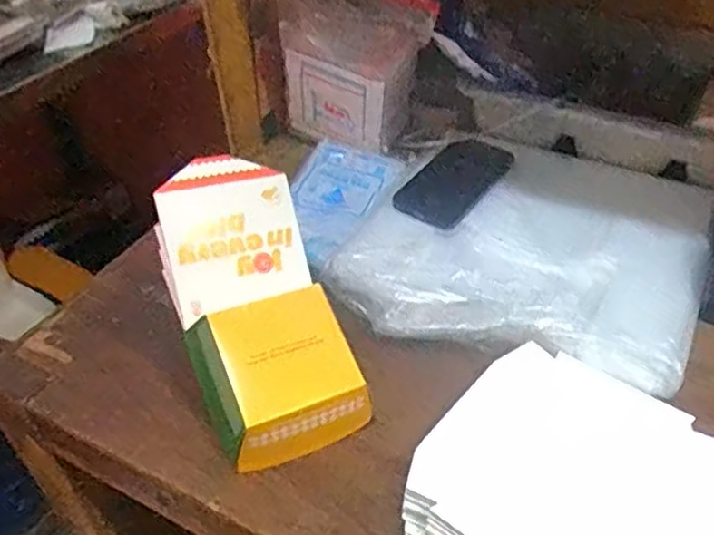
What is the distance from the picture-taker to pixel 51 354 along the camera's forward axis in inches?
23.10

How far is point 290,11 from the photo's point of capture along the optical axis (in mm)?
671

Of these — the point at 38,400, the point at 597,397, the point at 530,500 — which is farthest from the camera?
the point at 38,400

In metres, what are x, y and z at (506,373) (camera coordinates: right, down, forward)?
(0.117, 0.082, 0.525)

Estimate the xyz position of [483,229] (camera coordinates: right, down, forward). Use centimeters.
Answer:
(12.5, -3.7, 66.9)

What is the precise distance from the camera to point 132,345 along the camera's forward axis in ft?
1.999

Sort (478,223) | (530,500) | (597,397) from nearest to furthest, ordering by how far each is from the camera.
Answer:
(530,500)
(597,397)
(478,223)

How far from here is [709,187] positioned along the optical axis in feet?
2.193

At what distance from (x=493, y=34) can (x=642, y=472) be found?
1.434 feet

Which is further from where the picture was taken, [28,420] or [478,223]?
[478,223]

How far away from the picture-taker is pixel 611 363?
0.534 meters

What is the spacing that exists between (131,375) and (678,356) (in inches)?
18.14

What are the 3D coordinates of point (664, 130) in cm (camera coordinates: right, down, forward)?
(31.4, -14.0, 68.3)

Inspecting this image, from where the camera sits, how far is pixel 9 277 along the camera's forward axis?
4.444 ft

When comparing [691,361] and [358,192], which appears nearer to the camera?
[691,361]

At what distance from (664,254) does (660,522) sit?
0.278 metres

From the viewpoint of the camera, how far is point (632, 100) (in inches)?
27.18

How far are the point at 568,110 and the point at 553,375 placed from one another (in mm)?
315

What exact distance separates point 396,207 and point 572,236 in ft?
0.580

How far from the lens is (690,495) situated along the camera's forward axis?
0.450 m

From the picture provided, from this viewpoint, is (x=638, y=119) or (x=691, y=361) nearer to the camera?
(x=691, y=361)

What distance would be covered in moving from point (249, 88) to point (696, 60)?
474 mm

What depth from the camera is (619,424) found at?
0.493 metres
